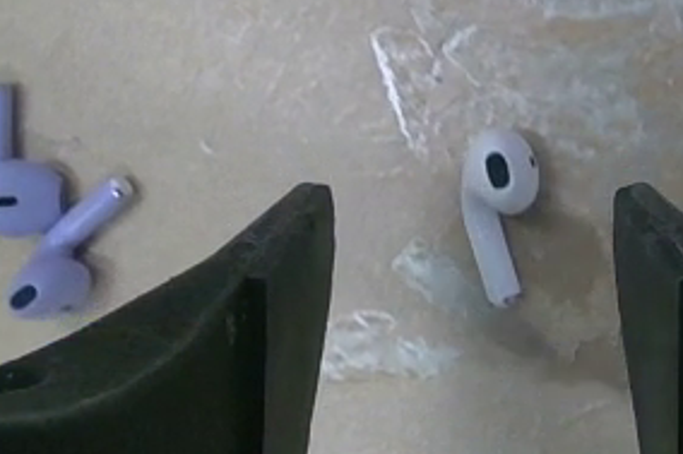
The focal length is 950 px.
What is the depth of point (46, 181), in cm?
19.0
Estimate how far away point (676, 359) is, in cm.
10.3
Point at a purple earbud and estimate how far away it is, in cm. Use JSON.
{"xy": [49, 284], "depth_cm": 18.2}
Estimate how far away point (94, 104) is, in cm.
19.5
